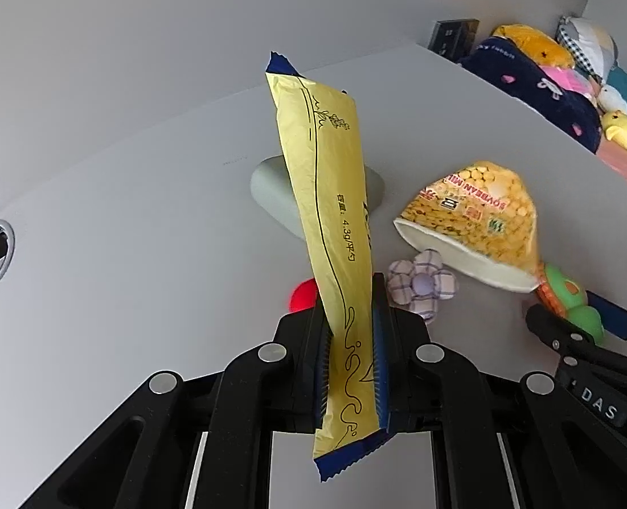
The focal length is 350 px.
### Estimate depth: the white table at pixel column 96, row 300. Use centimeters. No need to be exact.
17 cm

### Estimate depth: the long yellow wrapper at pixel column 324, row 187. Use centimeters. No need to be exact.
10 cm

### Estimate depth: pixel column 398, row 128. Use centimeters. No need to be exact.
30 cm

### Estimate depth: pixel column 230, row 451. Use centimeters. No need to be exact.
5 cm

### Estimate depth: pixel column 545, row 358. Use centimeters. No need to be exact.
18 cm

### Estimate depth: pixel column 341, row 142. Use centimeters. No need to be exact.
11 cm

